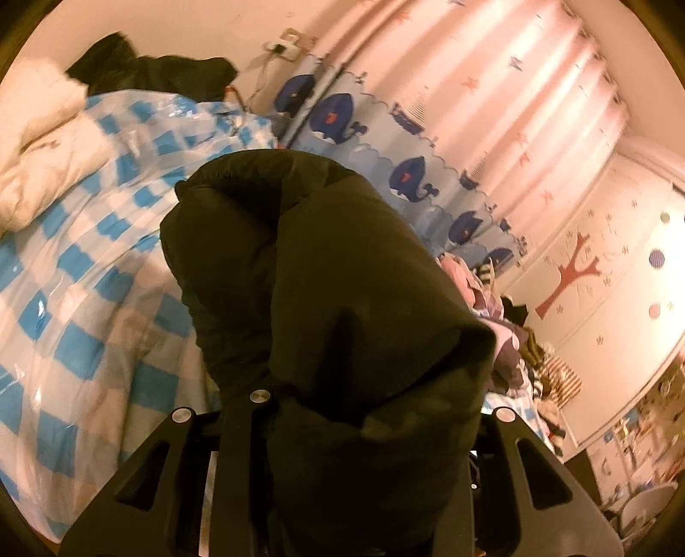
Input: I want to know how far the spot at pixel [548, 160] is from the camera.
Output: 41.8 in.
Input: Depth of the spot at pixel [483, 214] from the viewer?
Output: 51.8 in.
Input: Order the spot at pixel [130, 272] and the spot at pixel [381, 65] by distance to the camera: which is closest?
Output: The spot at pixel [130, 272].
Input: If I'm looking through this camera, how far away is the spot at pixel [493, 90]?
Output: 33.7 in.
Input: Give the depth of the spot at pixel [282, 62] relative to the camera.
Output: 33.7 in.
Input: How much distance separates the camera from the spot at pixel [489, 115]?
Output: 37.0 in.
